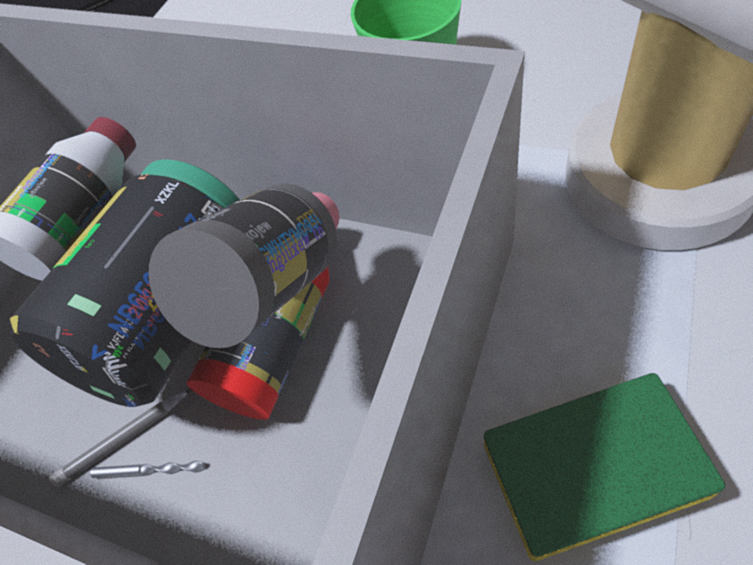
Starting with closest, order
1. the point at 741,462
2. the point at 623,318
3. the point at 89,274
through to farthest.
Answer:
the point at 89,274
the point at 741,462
the point at 623,318

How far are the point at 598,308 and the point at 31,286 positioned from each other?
1.485ft

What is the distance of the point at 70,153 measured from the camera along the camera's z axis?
36.4 cm

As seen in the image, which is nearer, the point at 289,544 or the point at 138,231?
the point at 138,231

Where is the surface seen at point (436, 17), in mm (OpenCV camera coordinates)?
(52, -231, 522)

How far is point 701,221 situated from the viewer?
0.400m

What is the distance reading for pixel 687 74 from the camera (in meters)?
0.338

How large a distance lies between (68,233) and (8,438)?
180 mm

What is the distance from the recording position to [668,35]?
1.082 feet

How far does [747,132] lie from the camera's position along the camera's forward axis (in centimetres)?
43.0

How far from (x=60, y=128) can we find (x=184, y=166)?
0.215 meters

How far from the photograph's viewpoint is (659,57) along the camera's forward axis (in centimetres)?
34.4

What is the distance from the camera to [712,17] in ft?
0.960

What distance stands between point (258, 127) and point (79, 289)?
0.565 ft

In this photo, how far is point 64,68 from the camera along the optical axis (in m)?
0.442

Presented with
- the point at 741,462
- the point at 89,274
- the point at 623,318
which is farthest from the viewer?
the point at 623,318

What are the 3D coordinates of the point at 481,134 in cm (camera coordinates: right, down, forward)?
(5.0, -7.1, 28.6)

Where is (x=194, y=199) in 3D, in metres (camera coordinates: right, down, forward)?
(-0.109, -0.050, 0.359)

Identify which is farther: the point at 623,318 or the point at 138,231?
the point at 623,318

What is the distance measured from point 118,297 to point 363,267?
19.1 cm

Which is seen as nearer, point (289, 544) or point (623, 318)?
point (289, 544)

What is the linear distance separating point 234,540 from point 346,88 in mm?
285

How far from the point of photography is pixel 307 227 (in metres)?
0.322
